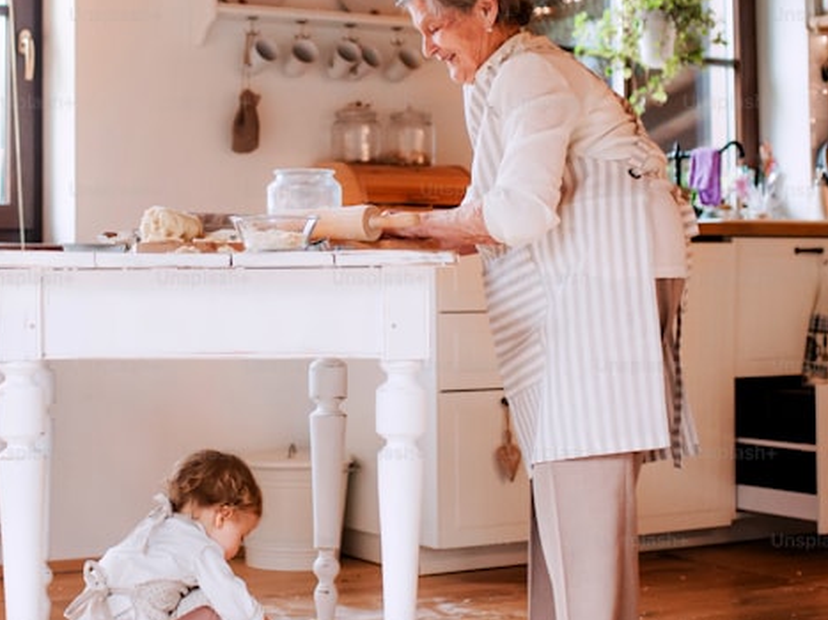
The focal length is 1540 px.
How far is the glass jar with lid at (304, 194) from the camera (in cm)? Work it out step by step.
Edge pixels: (266, 192), (342, 190)
Actual size ≈ 13.5 cm
Apparent size = √((342 - 266)² + (192 - 190)²) = 76 px
Depth = focal length · actual size / apparent size = 1540 · 13.5 / 76 = 273.6 cm
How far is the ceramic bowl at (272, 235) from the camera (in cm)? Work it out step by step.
Edge pixels: (233, 226), (313, 223)
Actual size ≈ 13.0 cm
Apparent size = √((313 - 233)² + (226 - 223)²) = 80 px
Depth = focal length · actual size / apparent size = 1540 · 13.0 / 80 = 250.2 cm
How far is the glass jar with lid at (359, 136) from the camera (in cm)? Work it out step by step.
Edge pixels: (356, 101), (356, 163)
Actual size ≈ 17.9 cm
Apparent size = 163 - 101 = 62 px
Depth = focal length · actual size / apparent size = 1540 · 17.9 / 62 = 444.6 cm
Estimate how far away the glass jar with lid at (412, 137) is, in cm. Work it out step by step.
Edge pixels: (411, 108), (411, 165)
Actual size ≈ 16.6 cm
Apparent size = 165 - 108 = 57 px
Depth = focal length · actual size / apparent size = 1540 · 16.6 / 57 = 448.5 cm
